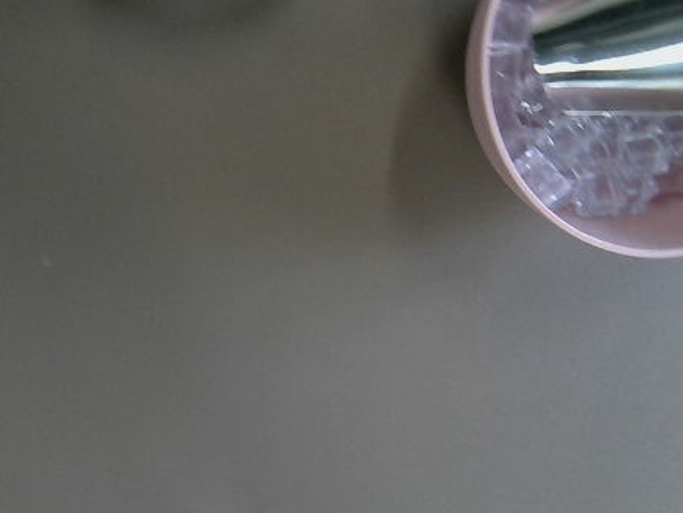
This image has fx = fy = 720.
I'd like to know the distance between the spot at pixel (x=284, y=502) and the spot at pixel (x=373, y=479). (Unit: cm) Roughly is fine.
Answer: 6 cm
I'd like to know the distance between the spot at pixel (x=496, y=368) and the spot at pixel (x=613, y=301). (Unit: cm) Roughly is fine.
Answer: 9 cm
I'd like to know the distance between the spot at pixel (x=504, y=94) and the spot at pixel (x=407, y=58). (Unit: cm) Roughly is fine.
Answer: 7 cm
